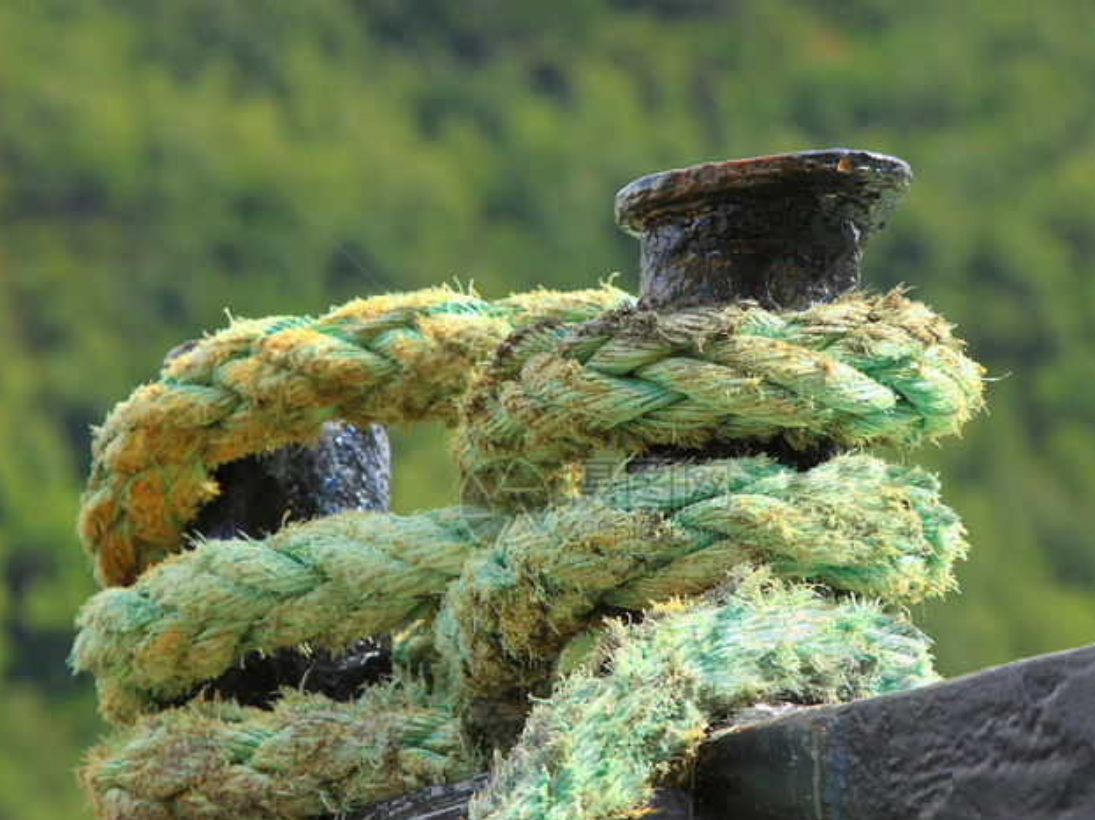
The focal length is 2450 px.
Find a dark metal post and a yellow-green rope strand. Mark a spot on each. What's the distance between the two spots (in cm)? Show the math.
Dark metal post: pixel (757, 240), depth ≈ 129.5 cm
Yellow-green rope strand: pixel (618, 769), depth ≈ 107.6 cm
Offset in the image plane ≈ 26.8 cm
Depth offset = 129.5 - 107.6 = 21.9 cm
Straight-line distance = sqrt(offset in the image plane^2 + depth offset^2) = sqrt(26.8^2 + 21.9^2) = 34.6 cm
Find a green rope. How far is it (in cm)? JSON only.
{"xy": [509, 578], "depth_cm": 127.6}
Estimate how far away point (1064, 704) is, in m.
0.94
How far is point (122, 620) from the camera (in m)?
1.50
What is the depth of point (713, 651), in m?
1.14
